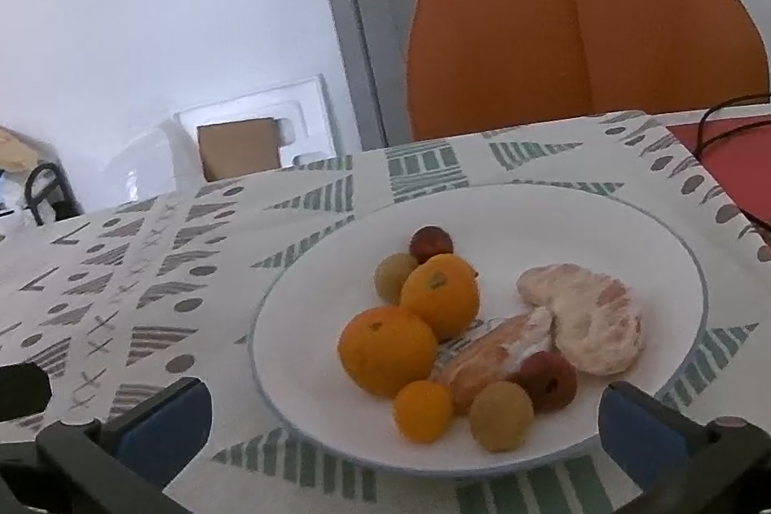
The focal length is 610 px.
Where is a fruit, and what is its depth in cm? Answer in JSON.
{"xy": [385, 345], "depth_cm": 25.8}
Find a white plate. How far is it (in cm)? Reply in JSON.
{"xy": [508, 231], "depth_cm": 33.9}
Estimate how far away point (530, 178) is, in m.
0.432
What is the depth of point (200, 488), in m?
0.243
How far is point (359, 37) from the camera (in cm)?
164.2
